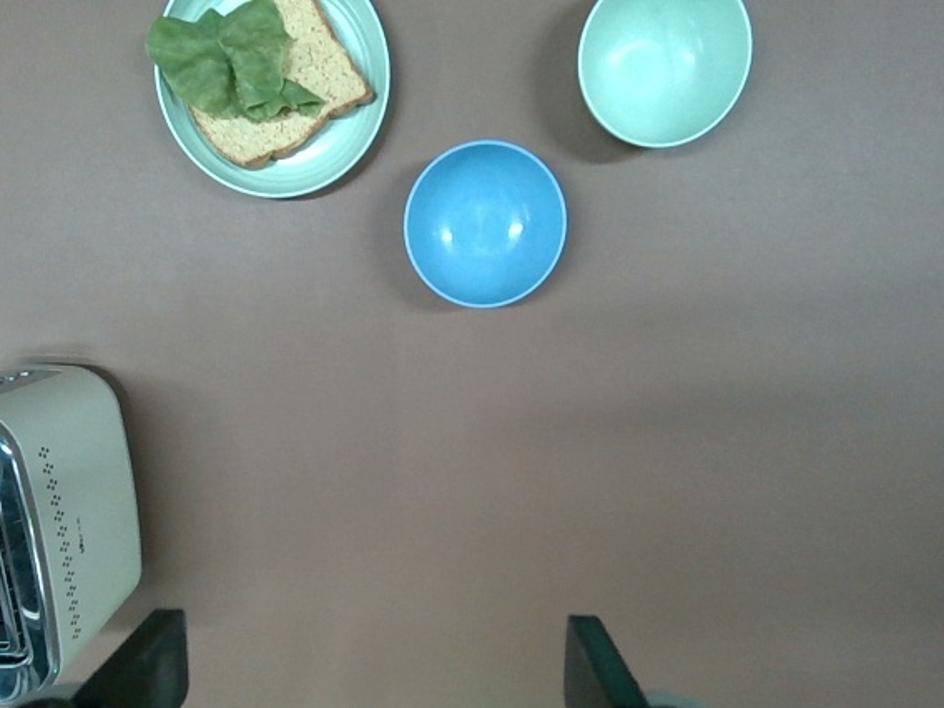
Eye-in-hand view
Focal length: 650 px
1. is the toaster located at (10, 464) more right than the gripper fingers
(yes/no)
no
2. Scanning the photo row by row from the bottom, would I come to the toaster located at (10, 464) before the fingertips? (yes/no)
no
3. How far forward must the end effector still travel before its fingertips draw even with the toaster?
29.6cm
